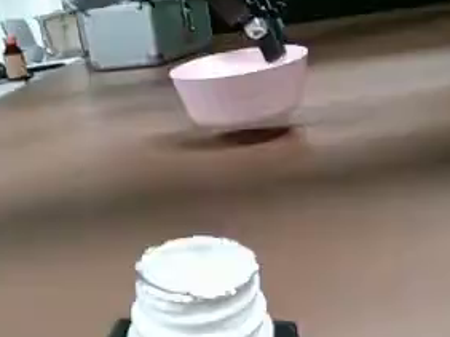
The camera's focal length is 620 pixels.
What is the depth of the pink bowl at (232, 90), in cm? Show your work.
Physical size ≈ 10.5 cm
Edge pixels: (179, 94), (303, 84)
Apparent size = √((303 - 179)² + (94 - 84)²) = 124 px
Depth = focal length × physical size / apparent size = 620 × 10.5 / 124 = 52.5 cm
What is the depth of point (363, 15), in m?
1.639
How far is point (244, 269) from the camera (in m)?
0.134
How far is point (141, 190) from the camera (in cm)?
43.9
